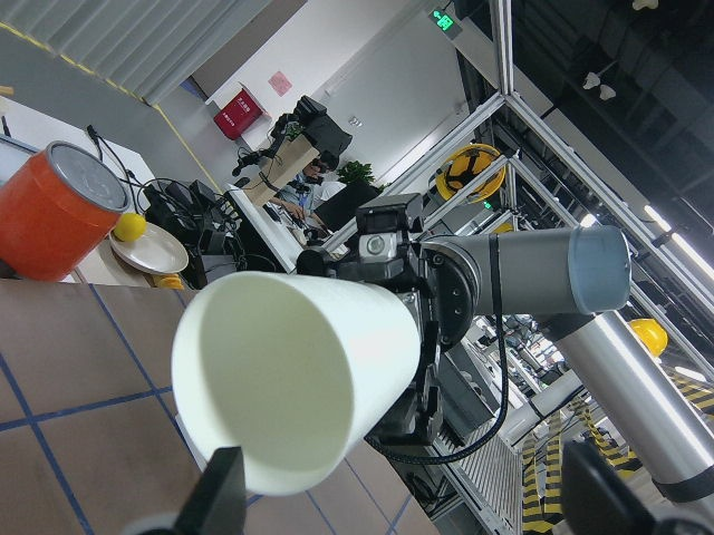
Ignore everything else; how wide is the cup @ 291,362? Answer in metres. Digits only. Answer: 0.072
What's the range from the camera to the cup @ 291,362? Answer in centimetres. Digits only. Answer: 18.3
